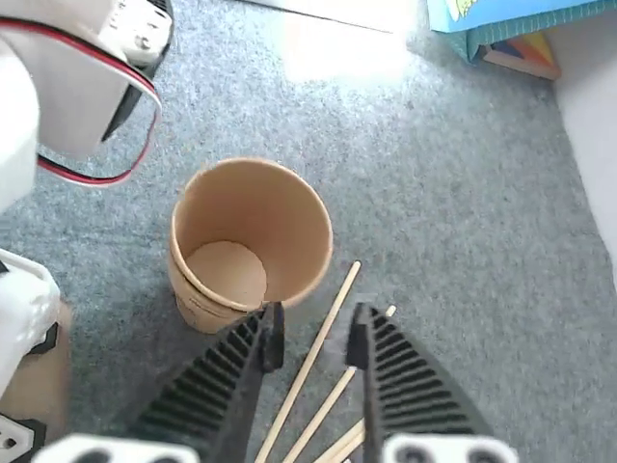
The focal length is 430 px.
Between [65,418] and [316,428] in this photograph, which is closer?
[65,418]

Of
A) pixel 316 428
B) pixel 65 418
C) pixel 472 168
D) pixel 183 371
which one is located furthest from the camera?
pixel 472 168

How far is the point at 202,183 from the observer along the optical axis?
21.5cm

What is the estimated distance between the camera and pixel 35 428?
23.0cm

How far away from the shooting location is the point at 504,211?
43.5 cm

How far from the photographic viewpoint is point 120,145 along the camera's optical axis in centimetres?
30.3

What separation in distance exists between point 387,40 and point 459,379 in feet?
1.09

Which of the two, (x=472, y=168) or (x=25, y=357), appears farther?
(x=472, y=168)

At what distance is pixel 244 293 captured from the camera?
293 mm

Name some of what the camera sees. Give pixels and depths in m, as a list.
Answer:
- chopstick [326,324]: 0.317 m

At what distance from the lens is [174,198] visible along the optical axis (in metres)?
0.31

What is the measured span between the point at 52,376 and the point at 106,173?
0.13m

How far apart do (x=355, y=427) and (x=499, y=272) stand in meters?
0.20

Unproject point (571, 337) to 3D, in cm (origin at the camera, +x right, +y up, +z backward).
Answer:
(24.1, -10.0, -41.5)

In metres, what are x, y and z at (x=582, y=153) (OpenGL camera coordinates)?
(0.307, 0.091, -0.506)

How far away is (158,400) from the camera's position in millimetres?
85

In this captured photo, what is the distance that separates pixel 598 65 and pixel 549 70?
0.175 ft

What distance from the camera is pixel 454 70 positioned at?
47.7cm
